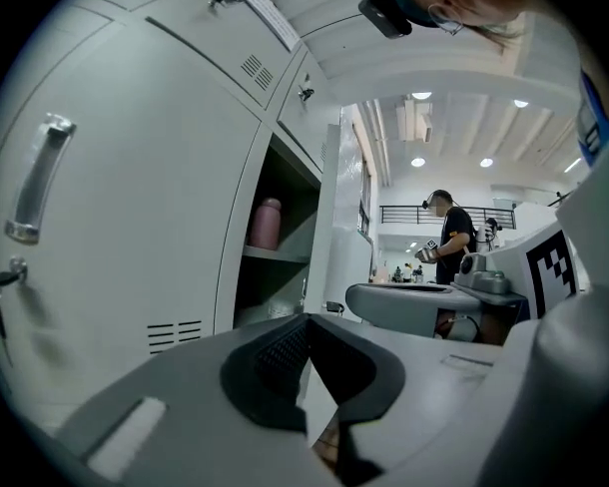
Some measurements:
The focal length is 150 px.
Operator: Which is nearer to us in this shot, point (297, 132) or point (214, 239)? Tell me briefly.
Robot: point (214, 239)
Operator: Looking at this photo, what's the depth of point (263, 145) (centimetres)? Tell me briefly.
Robot: About 22.8cm from the camera.
Operator: I need the depth offset of point (370, 122) relative to point (185, 280), please. Give it in centimetres. Tell me briefly.
Robot: Around 303.1cm, I think.
Operator: Hey, which is nearer the camera, point (202, 227) or point (393, 153)? Tell me briefly.
Robot: It's point (202, 227).
Operator: How far is point (202, 227) from point (370, 122) (centimetres)? Tell me briefly.
Robot: Estimated: 481.2cm.
Operator: How far is it from point (214, 239) over to point (297, 132) (centimetres)? Tell me briefly.
Robot: Approximately 28.9cm.
